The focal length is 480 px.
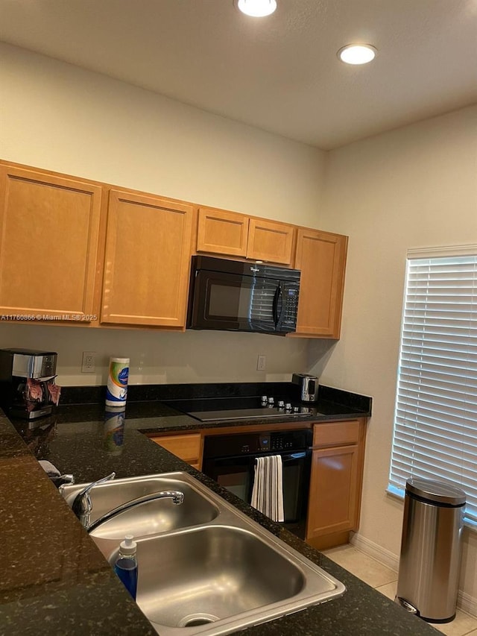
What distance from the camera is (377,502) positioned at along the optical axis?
3.17m

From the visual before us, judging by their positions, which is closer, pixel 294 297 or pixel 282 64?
pixel 282 64

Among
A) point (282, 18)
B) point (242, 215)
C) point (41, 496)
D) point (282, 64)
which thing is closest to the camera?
point (41, 496)

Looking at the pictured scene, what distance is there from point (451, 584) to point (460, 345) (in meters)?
1.28

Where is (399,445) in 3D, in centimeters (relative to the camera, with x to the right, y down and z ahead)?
(103, 81, 306)

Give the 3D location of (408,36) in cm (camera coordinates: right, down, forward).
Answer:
(77, -127, 217)

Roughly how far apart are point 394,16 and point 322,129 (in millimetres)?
1327

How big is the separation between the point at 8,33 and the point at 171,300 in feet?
5.21

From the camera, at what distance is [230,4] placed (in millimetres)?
2041

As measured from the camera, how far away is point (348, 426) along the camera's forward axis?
319cm

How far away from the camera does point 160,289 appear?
2711 millimetres

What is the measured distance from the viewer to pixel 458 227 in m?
2.81

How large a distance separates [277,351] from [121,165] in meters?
1.73

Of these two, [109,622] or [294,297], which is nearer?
[109,622]

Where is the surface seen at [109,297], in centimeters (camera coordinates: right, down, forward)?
(-69, -11, 255)

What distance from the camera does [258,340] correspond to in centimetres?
356

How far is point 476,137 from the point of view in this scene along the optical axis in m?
2.74

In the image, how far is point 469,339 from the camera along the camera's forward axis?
106 inches

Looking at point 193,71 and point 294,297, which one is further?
point 294,297

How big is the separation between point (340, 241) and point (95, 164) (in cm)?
177

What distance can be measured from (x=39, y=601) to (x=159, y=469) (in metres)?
1.09

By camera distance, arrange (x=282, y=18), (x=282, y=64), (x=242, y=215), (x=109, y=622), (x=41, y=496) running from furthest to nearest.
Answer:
(x=242, y=215)
(x=282, y=64)
(x=282, y=18)
(x=41, y=496)
(x=109, y=622)

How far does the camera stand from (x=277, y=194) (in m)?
3.57
